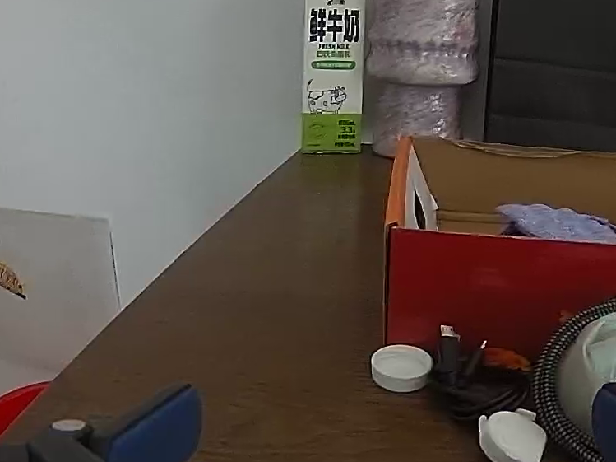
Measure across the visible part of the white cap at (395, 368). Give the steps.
True size: about 3.0 cm
Opposite edges: (370, 368), (432, 368)
Apparent size = 432 - 370 = 62 px
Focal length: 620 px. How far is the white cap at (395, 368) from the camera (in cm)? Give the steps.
Depth = focal length * true size / apparent size = 620 * 3.0 / 62 = 30.0 cm
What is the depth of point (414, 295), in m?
0.30
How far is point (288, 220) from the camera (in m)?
0.51
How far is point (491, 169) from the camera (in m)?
0.51
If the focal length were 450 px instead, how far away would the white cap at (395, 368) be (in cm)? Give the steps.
Depth = focal length * true size / apparent size = 450 * 3.0 / 62 = 21.8 cm
